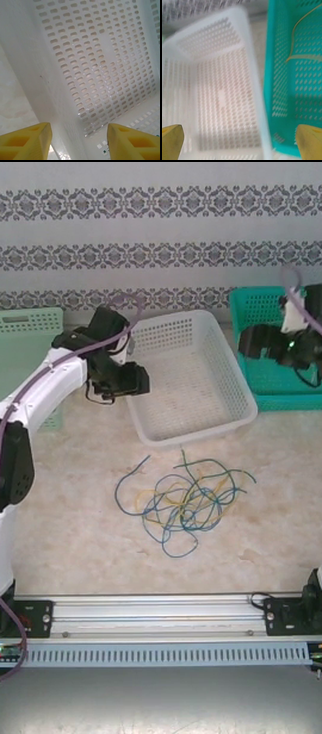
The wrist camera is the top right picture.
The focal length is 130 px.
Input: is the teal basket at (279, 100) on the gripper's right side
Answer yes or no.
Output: Yes
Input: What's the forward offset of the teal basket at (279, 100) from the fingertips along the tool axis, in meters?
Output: Looks like 0.134 m.
